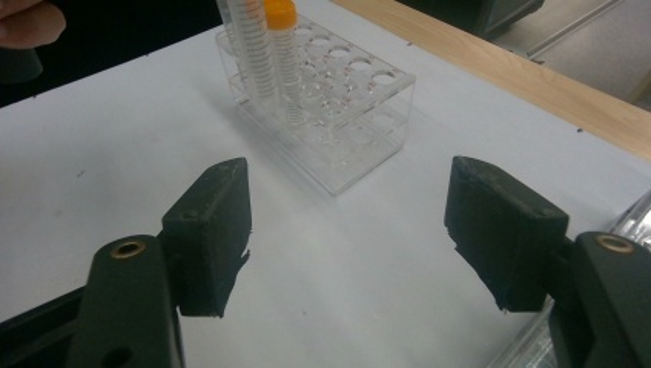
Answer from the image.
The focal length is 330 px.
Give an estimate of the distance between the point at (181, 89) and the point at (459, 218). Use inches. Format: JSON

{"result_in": 13.6}

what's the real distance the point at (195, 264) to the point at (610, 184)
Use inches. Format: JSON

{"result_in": 12.3}

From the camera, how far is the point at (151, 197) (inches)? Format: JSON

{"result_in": 10.6}

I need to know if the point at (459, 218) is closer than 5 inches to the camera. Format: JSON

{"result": true}

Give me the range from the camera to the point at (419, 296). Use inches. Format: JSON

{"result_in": 8.4}

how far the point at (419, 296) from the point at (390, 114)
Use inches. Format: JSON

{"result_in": 5.5}

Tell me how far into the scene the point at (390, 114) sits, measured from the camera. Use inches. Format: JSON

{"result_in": 10.6}

